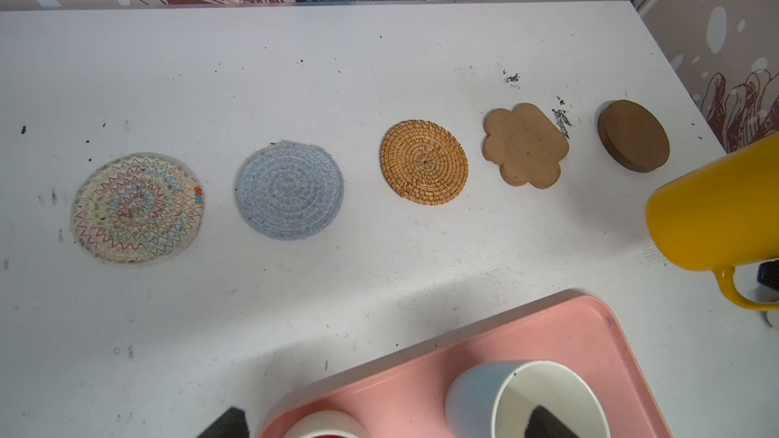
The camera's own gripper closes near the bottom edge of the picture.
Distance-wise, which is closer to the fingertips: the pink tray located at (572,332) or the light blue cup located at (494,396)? light blue cup
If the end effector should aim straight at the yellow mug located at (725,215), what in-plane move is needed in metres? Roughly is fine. 0.26 to the right; 0.01 up
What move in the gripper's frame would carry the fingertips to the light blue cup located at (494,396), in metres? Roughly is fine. 0.07 to the right; 0.07 down; 0.06 forward
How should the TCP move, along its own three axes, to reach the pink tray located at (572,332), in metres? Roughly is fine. 0.21 to the right; 0.13 down; 0.19 forward
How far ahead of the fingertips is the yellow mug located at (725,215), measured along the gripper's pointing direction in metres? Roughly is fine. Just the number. 0.15
